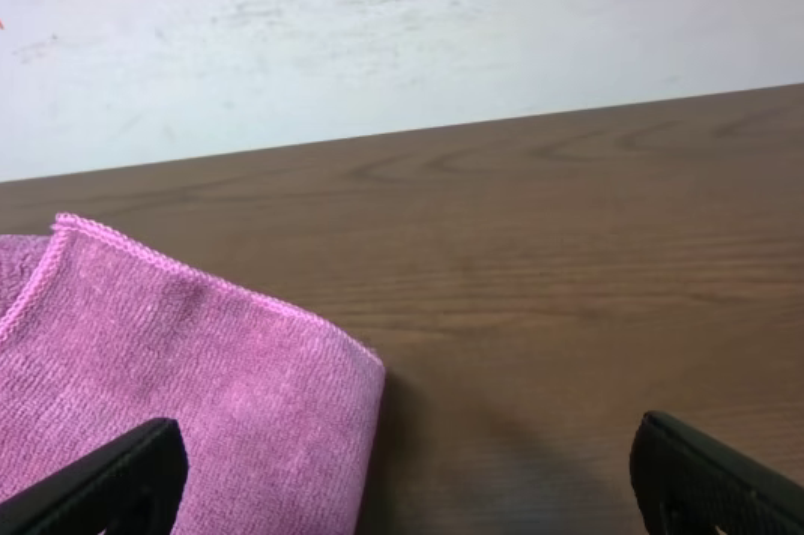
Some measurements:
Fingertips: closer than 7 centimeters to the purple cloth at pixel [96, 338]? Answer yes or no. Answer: no
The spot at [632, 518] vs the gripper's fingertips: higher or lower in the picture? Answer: lower
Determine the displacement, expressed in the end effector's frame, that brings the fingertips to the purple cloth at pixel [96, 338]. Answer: left: 10.6 centimeters, down: 2.6 centimeters, forward: 7.0 centimeters
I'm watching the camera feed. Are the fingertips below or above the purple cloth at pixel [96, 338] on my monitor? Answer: below
